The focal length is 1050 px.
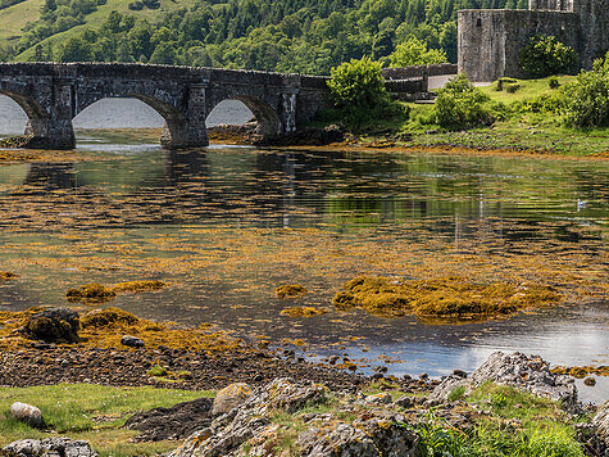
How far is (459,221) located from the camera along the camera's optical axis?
38.5 metres

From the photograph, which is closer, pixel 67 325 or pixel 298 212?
pixel 67 325

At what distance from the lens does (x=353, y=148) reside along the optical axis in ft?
258

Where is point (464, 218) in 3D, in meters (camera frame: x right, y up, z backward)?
(6.04, 0.35, -39.14)

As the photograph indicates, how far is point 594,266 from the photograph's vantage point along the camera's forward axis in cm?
2882

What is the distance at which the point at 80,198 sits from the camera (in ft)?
157

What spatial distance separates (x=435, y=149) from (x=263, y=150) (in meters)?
13.9

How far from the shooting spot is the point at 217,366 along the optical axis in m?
18.8

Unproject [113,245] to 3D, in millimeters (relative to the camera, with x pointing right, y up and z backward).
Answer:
(-5952, -512, -34162)

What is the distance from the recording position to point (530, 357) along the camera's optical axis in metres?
14.9

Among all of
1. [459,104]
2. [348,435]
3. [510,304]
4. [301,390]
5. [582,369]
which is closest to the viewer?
[348,435]

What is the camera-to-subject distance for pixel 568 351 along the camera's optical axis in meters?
19.9

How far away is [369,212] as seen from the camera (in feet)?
137

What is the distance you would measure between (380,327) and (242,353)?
3.69 meters

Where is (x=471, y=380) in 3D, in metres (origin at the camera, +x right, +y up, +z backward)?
(2.30, -2.09, -14.40)

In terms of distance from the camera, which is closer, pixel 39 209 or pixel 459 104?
pixel 39 209

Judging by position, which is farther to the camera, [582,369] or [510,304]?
[510,304]

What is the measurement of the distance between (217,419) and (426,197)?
1439 inches

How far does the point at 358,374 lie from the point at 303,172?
4230cm

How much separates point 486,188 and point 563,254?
19.1m

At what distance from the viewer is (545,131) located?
73.2 meters

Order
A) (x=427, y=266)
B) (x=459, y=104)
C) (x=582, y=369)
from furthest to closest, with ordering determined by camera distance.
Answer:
(x=459, y=104) > (x=427, y=266) > (x=582, y=369)

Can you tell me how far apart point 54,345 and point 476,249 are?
606 inches
